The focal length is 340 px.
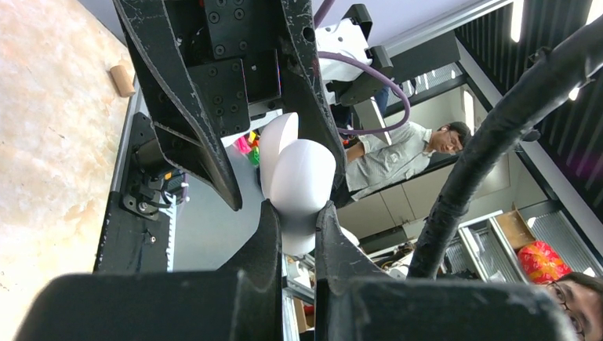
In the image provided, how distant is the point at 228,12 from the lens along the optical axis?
0.189 meters

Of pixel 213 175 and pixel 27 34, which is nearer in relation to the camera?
pixel 213 175

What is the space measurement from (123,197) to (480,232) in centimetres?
387.8

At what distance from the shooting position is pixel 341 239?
100 millimetres

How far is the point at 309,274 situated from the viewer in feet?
3.478

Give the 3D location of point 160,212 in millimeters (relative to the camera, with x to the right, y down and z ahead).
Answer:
(-233, 70, 559)

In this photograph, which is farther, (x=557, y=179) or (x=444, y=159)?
(x=444, y=159)

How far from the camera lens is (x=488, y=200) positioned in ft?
12.943

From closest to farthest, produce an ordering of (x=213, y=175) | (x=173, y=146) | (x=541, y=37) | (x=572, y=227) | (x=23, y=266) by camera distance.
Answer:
(x=213, y=175)
(x=173, y=146)
(x=23, y=266)
(x=541, y=37)
(x=572, y=227)

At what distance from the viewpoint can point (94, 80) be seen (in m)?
0.543

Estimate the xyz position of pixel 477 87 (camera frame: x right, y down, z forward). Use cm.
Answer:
(220.6, -104.0, 419.3)

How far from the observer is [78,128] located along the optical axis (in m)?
0.477

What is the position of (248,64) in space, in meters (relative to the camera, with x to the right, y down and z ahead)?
(-0.033, -0.066, 0.211)

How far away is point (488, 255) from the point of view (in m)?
3.500

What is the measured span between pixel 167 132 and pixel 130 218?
1.183 feet

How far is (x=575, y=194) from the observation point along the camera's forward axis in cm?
339.5

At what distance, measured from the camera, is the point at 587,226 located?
321.4 cm

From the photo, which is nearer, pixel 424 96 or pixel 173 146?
pixel 173 146

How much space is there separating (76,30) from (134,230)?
344 mm

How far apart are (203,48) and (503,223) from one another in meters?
4.027

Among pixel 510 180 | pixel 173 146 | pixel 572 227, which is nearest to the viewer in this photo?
pixel 173 146

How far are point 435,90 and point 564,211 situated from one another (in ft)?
6.664

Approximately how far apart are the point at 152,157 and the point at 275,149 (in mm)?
457
